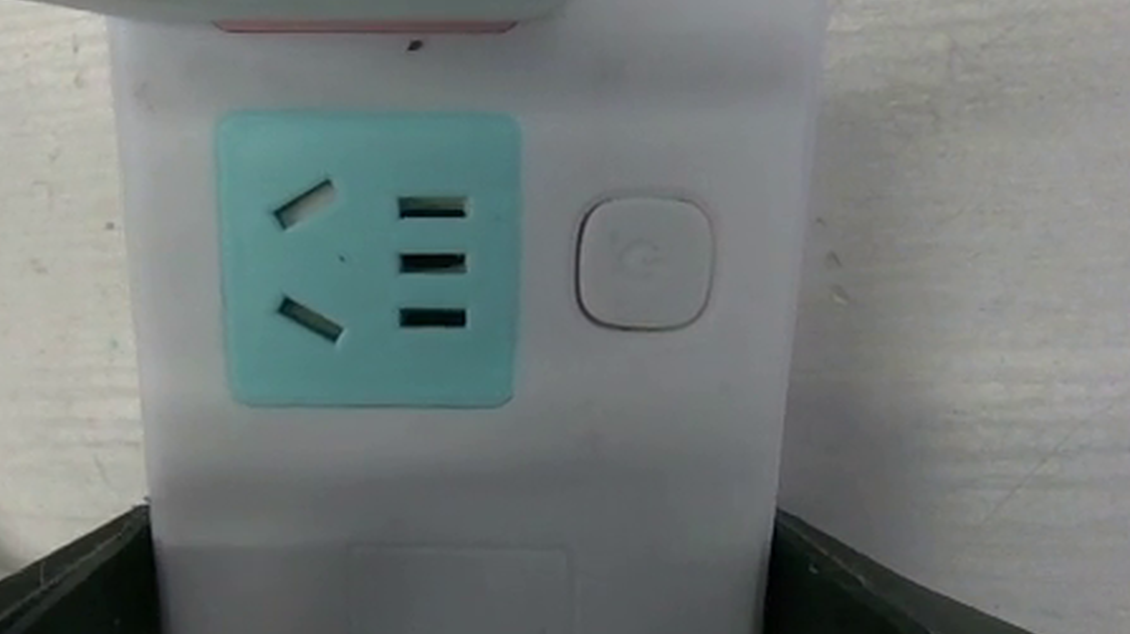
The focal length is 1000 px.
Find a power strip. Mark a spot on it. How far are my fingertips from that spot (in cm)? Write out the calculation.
Where the fingertips would meet: pixel (455, 529), depth: about 14.9 cm
Power strip: pixel (463, 286), depth: about 11.1 cm
Forward = object depth - fingertip depth = 11.1 - 14.9 = -3.8 cm
Right of the fingertips: about 0.1 cm
Down from the fingertips: about -3.2 cm
Distance = sqrt(forward^2 + right^2 + down^2) = sqrt((-3.8)^2 + 0.1^2 + (-3.2)^2) = 5.0 cm
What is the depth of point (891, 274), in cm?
13.7
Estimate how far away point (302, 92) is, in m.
0.106
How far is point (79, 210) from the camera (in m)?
0.164
